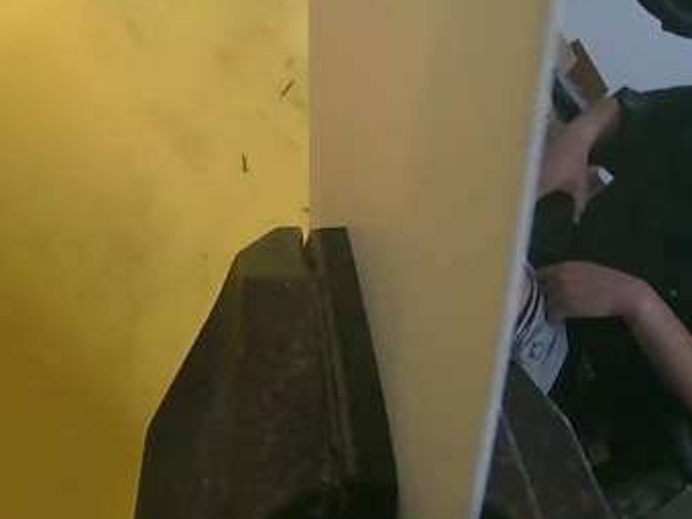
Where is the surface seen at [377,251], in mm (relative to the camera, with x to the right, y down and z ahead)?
(2, -1, 67)

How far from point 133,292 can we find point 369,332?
0.096 m

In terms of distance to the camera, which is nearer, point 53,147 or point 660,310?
point 53,147

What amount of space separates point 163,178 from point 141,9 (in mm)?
53

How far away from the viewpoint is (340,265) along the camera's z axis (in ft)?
0.244

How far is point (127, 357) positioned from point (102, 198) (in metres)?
0.034

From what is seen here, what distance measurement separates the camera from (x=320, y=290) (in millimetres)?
72

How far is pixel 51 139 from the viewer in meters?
0.153

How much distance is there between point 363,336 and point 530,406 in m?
0.014

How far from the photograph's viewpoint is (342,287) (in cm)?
7.2

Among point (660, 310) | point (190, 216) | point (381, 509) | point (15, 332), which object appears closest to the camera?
point (381, 509)

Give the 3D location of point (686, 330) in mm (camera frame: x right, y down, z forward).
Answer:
(401, 81, 1006)

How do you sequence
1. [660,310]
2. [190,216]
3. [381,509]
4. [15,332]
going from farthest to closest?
1. [660,310]
2. [190,216]
3. [15,332]
4. [381,509]

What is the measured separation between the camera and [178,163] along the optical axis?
18.4 cm

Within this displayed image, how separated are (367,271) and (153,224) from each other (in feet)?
0.350

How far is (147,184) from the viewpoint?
171mm

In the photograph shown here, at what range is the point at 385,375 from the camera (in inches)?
2.53

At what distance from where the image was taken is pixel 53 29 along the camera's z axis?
16.8 centimetres

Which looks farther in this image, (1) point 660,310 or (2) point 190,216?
(1) point 660,310

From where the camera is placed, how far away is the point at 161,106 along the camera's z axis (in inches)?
7.41

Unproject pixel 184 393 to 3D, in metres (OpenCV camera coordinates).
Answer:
(-0.014, 0.011, 0.067)

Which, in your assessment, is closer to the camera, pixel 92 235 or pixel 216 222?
pixel 92 235
